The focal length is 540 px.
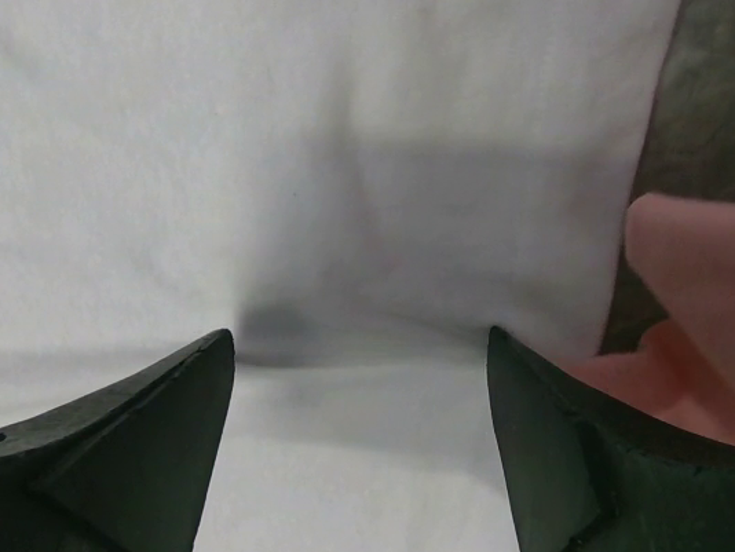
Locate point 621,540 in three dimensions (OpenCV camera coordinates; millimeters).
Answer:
(32, 33, 66)

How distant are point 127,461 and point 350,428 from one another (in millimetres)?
91

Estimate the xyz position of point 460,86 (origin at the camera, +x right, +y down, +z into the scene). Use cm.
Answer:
(2.1, -4.4, 12.3)

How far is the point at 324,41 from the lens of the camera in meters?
0.122

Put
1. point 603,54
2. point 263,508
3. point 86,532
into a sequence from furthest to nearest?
point 263,508 → point 603,54 → point 86,532

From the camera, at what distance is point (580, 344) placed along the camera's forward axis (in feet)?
0.487

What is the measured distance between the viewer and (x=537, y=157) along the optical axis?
0.421 ft

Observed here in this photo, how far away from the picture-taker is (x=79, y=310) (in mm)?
161

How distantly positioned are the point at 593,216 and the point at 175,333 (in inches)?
4.76

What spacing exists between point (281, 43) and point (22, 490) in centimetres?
10.1

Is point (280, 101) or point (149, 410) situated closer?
point (149, 410)

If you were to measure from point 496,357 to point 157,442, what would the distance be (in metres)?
0.078

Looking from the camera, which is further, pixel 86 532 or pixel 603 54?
pixel 603 54

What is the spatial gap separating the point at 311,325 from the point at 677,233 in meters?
0.095

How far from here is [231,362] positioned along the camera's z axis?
0.146m

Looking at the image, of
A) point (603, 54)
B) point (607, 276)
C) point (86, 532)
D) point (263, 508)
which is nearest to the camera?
point (86, 532)

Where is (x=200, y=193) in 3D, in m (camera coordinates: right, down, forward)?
(-0.043, -0.022, 0.141)

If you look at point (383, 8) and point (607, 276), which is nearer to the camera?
point (383, 8)

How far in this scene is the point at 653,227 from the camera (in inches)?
4.26

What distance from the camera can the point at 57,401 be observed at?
17.6cm

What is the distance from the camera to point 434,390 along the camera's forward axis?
16.0 cm

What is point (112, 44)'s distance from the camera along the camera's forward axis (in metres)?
0.128

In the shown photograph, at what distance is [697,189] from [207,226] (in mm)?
123
